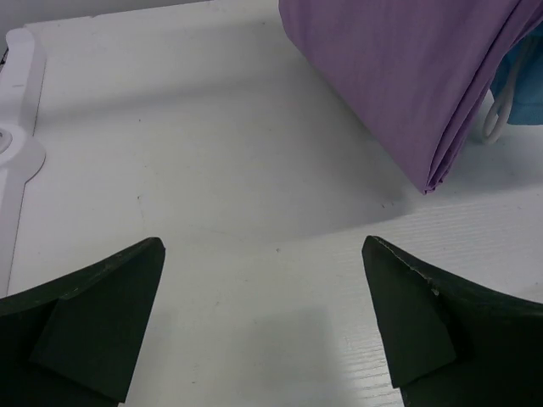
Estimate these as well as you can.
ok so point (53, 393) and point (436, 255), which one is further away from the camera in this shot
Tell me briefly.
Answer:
Probably point (436, 255).
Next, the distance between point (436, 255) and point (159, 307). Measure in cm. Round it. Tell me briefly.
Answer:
19 cm or so.
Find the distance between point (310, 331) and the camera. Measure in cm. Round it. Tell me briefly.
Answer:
Roughly 20 cm from the viewpoint.
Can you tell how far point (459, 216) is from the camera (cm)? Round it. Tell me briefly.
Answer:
Approximately 24 cm.
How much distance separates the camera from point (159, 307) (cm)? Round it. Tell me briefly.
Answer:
22 cm.
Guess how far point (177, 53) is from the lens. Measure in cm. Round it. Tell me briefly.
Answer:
37 cm, roughly.
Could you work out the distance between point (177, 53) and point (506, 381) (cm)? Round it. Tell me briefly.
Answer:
approx 40 cm
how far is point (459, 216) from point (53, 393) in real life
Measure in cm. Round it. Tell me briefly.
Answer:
About 25 cm, straight-line.
